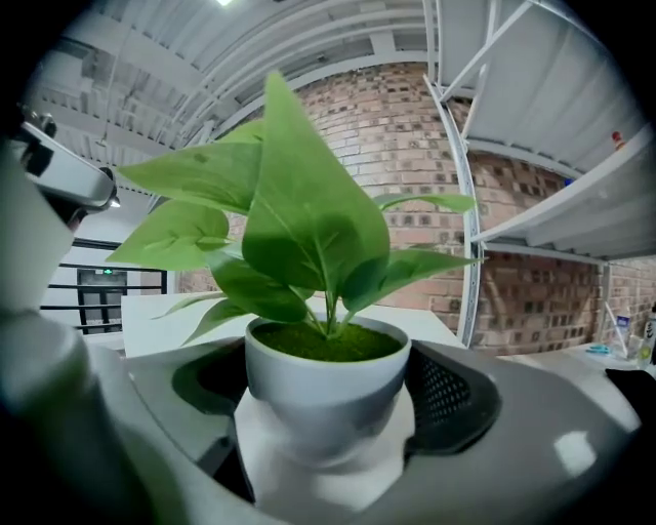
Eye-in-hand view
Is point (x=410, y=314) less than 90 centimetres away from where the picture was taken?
yes
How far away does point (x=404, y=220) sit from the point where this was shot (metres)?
~0.532 metres
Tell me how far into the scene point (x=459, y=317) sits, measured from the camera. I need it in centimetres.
~39.7 centimetres
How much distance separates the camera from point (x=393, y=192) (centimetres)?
~55.1 centimetres
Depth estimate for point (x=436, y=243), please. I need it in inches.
~19.0 inches
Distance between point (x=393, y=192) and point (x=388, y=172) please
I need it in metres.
~0.094 metres
